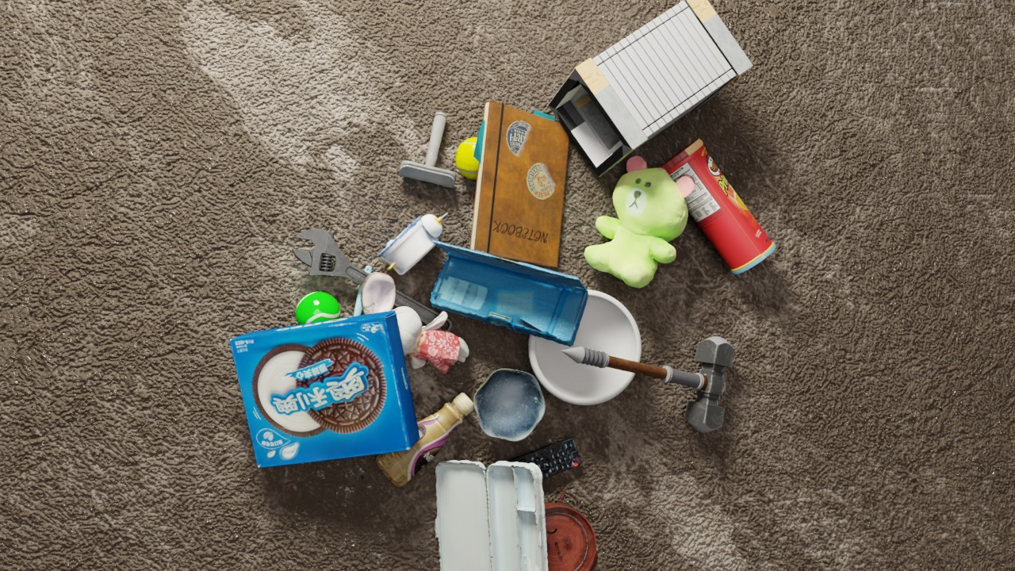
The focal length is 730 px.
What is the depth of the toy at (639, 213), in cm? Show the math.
Opposite edges: (664, 168), (617, 278)
Physical span across the line of sight ≈ 18.8 cm
Span in the image = √((664 − 617)² + (278 − 168)²) = 120 px
Depth = focal length × physical span ÷ span in the image = 730 × 18.8 ÷ 120 = 114.4 cm
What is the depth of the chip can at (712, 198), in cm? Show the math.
Opposite edges: (678, 153), (757, 264)
Physical span across the line of sight ≈ 22.1 cm
Span in the image = √((757 − 678)² + (264 − 153)²) = 136 px
Depth = focal length × physical span ÷ span in the image = 730 × 22.1 ÷ 136 = 118.6 cm
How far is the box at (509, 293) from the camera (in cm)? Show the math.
Opposite edges: (439, 274), (583, 314)
Physical span across the line of sight ≈ 21.8 cm
Span in the image = √((583 − 439)² + (314 − 274)²) = 149 px
Depth = focal length × physical span ÷ span in the image = 730 × 21.8 ÷ 149 = 106.8 cm
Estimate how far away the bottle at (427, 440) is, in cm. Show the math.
Opposite edges: (385, 475), (472, 400)
Physical span across the line of sight ≈ 17.5 cm
Span in the image = √((472 − 385)² + (475 − 400)²) = 115 px
Depth = focal length × physical span ÷ span in the image = 730 × 17.5 ÷ 115 = 111.1 cm
